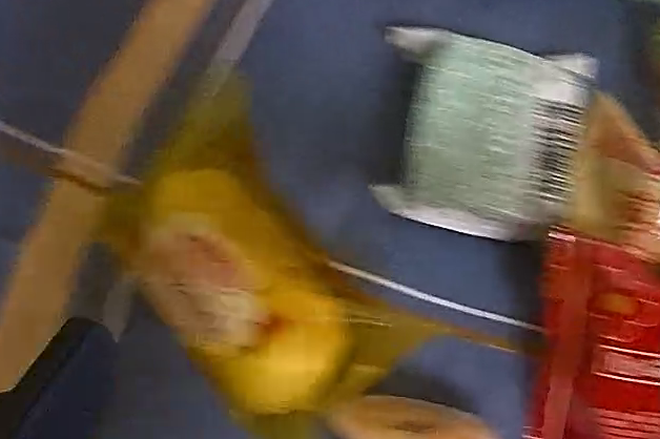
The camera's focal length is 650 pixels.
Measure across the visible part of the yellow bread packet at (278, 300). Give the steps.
Real size ~ 9.0 cm
Edge pixels: (158, 153), (355, 395)
Size in the image = sqrt((355 - 158)**2 + (395 - 153)**2) = 312 px
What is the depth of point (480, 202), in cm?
19.5
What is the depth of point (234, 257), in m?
0.161
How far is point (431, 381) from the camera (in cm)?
19.4
